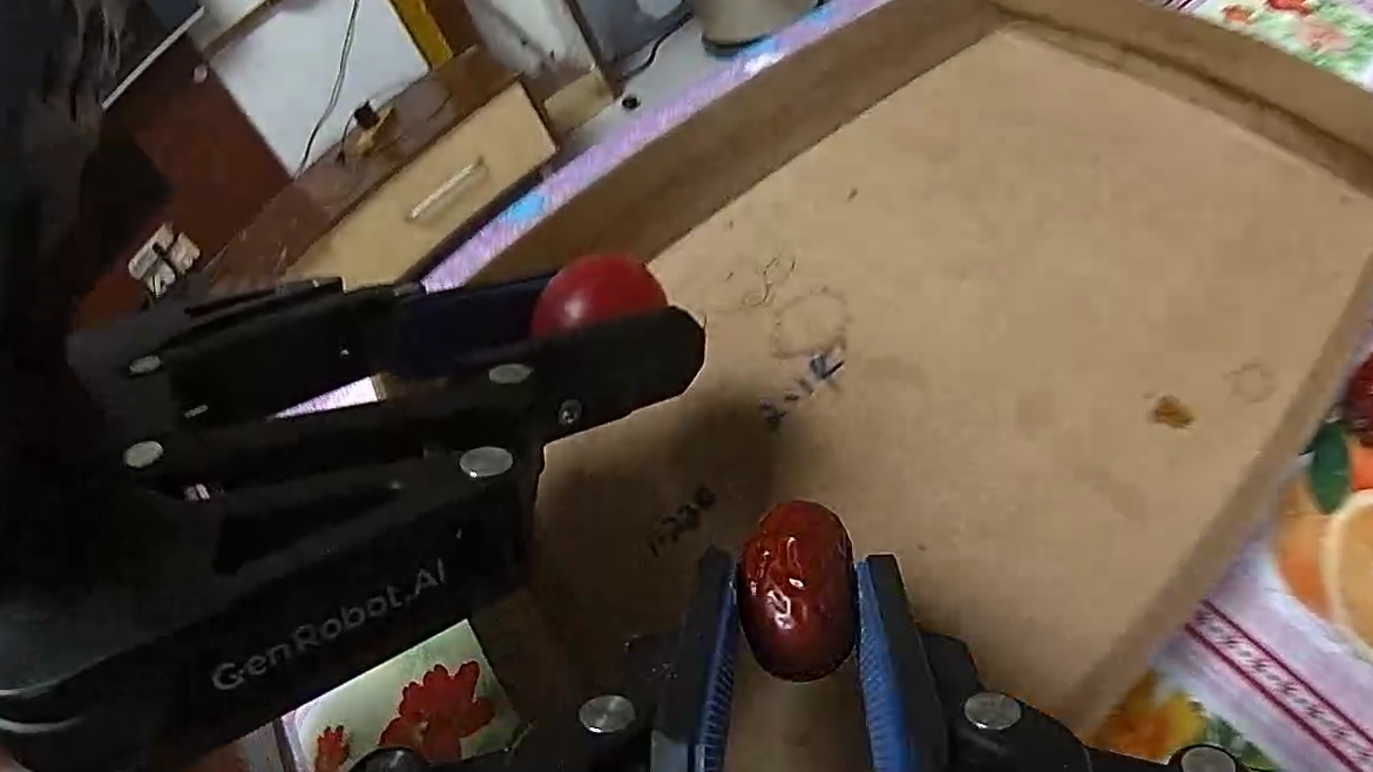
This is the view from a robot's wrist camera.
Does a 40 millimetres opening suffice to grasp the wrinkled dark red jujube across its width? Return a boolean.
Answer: true
